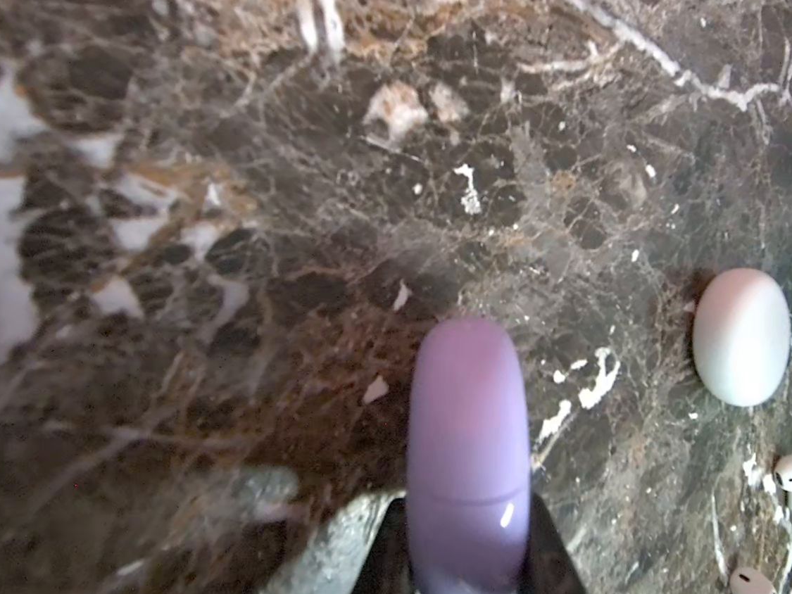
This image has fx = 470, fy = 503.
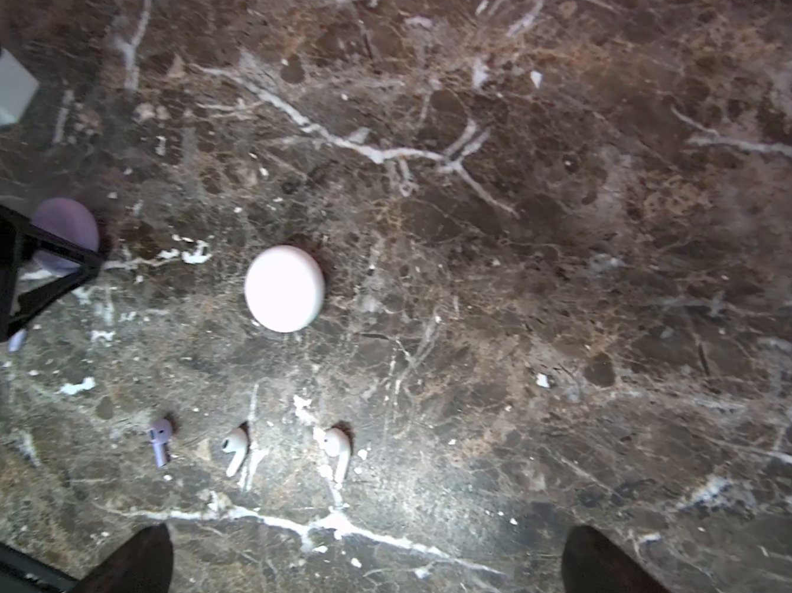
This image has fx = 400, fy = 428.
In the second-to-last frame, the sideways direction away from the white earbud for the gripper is left.
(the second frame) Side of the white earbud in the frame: left.
